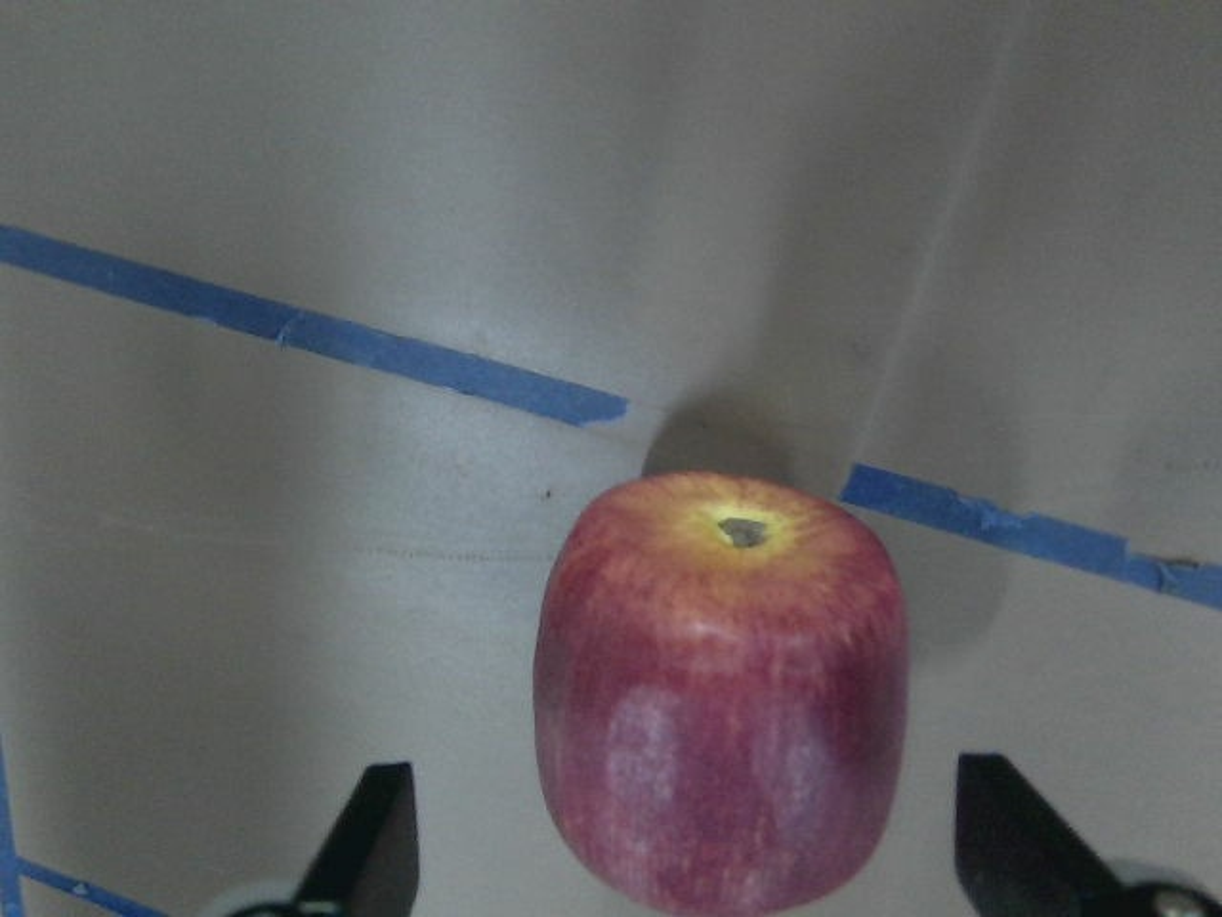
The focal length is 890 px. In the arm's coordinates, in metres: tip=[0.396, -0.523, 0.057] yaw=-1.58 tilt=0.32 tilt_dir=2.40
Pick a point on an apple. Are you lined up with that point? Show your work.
Apple: pixel (722, 690)
Going straight down, the gripper lands at: (680, 778)
Offset right in the picture ≈ 0.009 m
Offset up in the picture ≈ 0.025 m
Picture right, in the arm's axes = (cos(yaw), sin(yaw)) = (cos(-1.58), sin(-1.58)) = (-0.009, -1.000)
Picture up, in the arm's axes = (-sin(yaw), cos(yaw)) = (1.000, -0.009)
Move = offset right · picture right + offset up · picture up = 0.009 · (-0.009, -1.000) + 0.025 · (1.000, -0.009) = (0.025, -0.009) m
Target = tip + move = (0.396, -0.523) + (0.025, -0.009) = (0.421, -0.532) m
Distance to move = √(0.025² + (-0.009)²) = 0.027 m
Lined up (within 0.02 m)? 0.027 ≥ 0.02, so no
